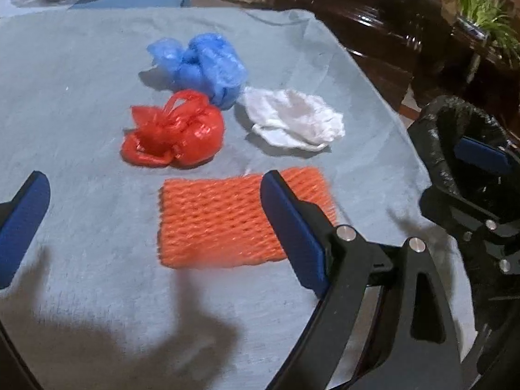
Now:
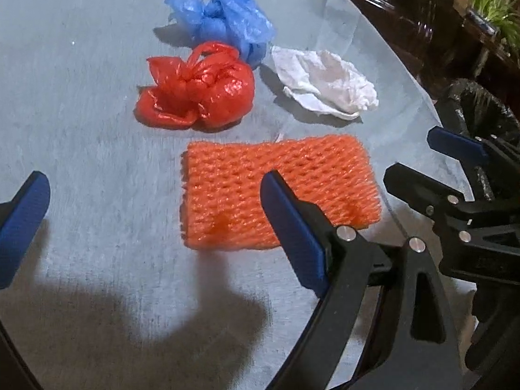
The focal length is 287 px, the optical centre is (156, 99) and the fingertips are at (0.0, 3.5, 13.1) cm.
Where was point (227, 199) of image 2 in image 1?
[196, 226]
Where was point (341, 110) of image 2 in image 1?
[308, 142]
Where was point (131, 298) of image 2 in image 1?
[117, 306]
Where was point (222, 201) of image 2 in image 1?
[191, 228]
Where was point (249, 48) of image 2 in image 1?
[223, 91]
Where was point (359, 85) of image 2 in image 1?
[326, 118]
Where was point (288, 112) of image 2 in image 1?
[257, 148]
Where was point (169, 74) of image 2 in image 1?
[147, 121]
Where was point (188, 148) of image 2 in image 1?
[164, 184]
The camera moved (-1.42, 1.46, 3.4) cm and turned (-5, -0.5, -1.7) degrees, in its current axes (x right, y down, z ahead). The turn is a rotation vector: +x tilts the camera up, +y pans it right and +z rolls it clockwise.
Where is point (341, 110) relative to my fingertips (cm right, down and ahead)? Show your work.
Same point in image 1: (308, 142)
Lens distortion: too large to triangulate
Depth: about 20.7 cm
Right of the camera: about 15.7 cm
Down from the camera: about 0.9 cm
Offset = (right, down, depth) - fingertips = (15.7, 0.9, 20.7) - (0.0, 3.5, 13.1) = (15.7, -2.6, 7.6) cm
Would closing now pinch that exact spot? no
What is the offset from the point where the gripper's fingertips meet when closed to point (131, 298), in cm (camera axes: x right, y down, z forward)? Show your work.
Same point in image 1: (117, 306)
Lens distortion: too large to triangulate
Depth: about 12.2 cm
Right of the camera: about -1.3 cm
Down from the camera: about 10.3 cm
Offset = (right, down, depth) - fingertips = (-1.3, 10.3, 12.2) - (0.0, 3.5, 13.1) = (-1.3, 6.8, -0.9) cm
Would closing now pinch that exact spot? no
